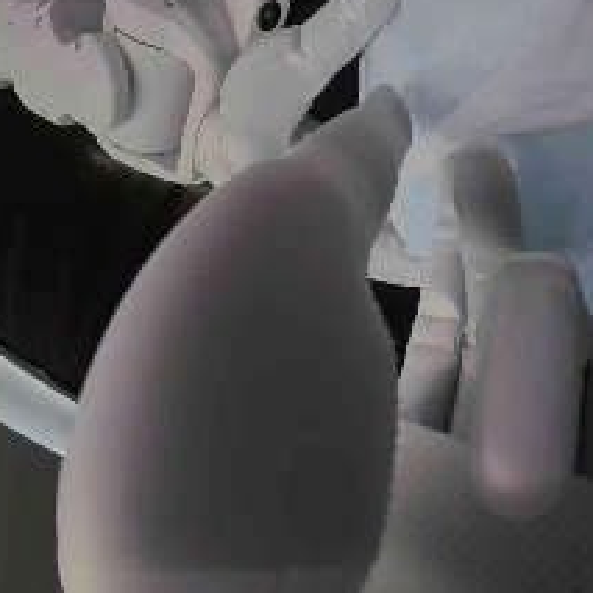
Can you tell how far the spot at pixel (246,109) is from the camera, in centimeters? 17.6
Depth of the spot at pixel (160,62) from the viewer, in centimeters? 19.2
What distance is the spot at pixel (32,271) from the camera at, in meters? 1.146
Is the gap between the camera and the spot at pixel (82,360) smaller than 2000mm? yep
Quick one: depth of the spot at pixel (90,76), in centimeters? 19.4
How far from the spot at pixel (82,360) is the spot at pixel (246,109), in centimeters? 150.3
